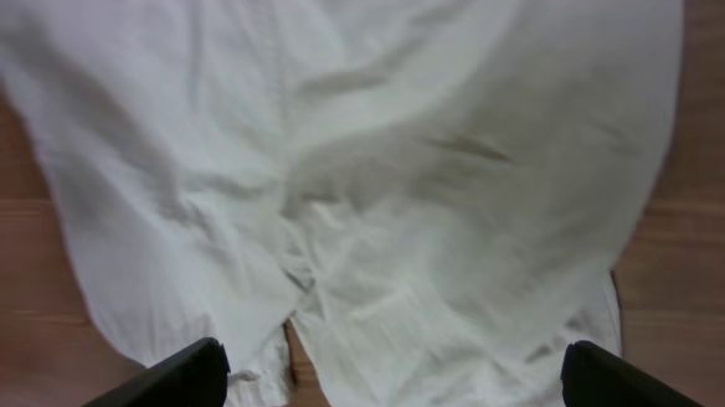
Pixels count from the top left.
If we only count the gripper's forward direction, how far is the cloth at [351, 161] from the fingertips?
Approximately 21.3 centimetres
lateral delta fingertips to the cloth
3.2 centimetres left
